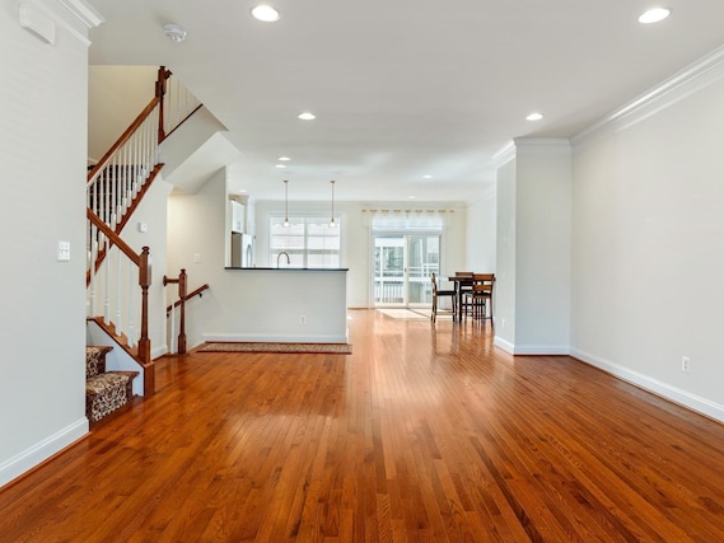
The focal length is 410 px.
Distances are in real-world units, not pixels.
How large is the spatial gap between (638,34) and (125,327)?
4.99 metres

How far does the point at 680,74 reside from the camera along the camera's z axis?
3338 mm

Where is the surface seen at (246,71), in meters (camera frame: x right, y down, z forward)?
(-0.94, -1.61, 3.34)

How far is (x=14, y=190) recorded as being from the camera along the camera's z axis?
81.2 inches

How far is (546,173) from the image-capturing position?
5.17m

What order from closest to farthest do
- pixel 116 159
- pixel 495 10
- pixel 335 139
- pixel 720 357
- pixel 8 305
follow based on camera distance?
pixel 8 305, pixel 495 10, pixel 720 357, pixel 116 159, pixel 335 139

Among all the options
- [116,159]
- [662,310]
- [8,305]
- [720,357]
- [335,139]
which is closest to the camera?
[8,305]

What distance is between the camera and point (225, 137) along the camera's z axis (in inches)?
200

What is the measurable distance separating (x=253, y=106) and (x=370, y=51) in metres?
1.54

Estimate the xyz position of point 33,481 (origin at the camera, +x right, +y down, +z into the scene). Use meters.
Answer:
(-1.65, 1.05, 2.06)

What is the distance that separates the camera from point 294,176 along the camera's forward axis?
7.37 meters

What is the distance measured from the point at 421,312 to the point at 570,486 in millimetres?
7943

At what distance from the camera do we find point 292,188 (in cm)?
860

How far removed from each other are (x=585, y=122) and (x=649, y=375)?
2657 mm

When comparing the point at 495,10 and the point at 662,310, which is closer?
the point at 495,10

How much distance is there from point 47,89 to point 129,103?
13.3 feet

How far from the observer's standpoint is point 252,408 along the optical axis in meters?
3.19

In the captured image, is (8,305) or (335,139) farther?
(335,139)

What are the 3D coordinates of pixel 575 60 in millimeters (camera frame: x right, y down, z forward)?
(1605, -1586, 3129)

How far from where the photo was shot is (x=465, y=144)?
5.27 metres

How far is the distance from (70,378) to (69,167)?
4.16ft

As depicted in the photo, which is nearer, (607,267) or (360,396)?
(360,396)

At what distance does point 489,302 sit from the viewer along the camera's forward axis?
8.80m
